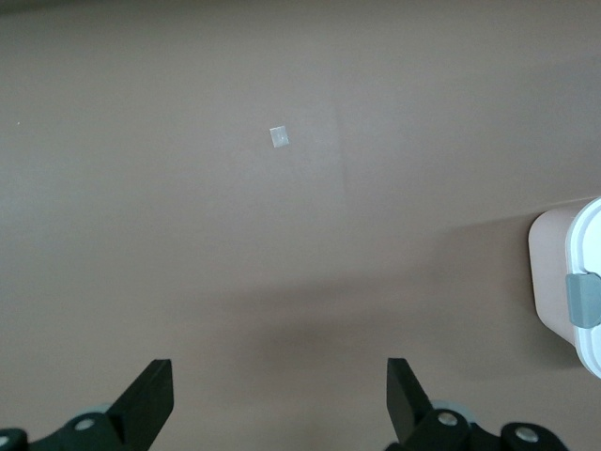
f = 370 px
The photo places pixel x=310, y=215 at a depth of 568 millimetres.
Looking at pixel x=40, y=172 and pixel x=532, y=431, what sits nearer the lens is pixel x=532, y=431.
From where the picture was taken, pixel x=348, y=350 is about 596 millimetres away.
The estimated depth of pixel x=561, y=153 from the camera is 554 millimetres.
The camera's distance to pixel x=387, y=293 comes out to 582 millimetres.
